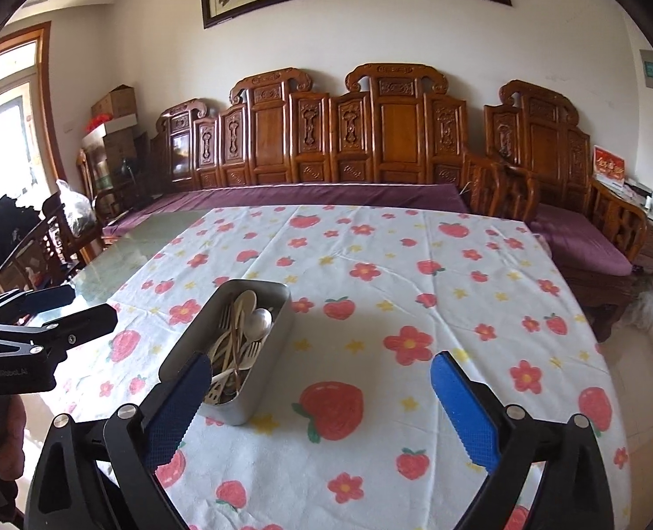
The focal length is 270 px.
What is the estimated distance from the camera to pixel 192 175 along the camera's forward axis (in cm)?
159.5

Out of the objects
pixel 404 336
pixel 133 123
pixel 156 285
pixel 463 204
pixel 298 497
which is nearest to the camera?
pixel 298 497

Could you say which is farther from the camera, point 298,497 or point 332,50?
point 332,50

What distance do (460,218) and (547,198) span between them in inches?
36.03

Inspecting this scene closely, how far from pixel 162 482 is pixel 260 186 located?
141.4 centimetres

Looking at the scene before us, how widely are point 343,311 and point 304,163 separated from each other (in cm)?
115.9

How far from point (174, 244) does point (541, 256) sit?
37.65 inches

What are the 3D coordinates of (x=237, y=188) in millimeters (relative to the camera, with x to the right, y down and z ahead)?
(-513, -446, 1469)

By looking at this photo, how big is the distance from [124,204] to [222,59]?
45.67 inches

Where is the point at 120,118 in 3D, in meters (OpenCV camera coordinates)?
(-1.491, -1.103, 1.331)

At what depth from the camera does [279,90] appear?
125.8cm

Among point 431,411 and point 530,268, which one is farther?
point 530,268

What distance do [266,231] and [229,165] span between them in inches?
41.98

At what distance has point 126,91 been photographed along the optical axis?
4.464 feet

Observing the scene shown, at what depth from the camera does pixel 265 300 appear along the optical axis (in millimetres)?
418

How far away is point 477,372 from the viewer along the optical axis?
11.39 inches

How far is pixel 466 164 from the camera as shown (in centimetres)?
109.4

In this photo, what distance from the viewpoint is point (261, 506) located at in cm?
17.9

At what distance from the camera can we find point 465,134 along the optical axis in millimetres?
1098

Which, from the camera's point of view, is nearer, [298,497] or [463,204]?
[298,497]

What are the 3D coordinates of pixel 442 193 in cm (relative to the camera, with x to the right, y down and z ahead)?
(51.9, -32.4, 110.8)

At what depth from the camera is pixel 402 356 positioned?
0.330 metres

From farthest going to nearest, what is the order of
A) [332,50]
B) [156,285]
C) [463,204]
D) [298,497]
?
[332,50]
[463,204]
[156,285]
[298,497]
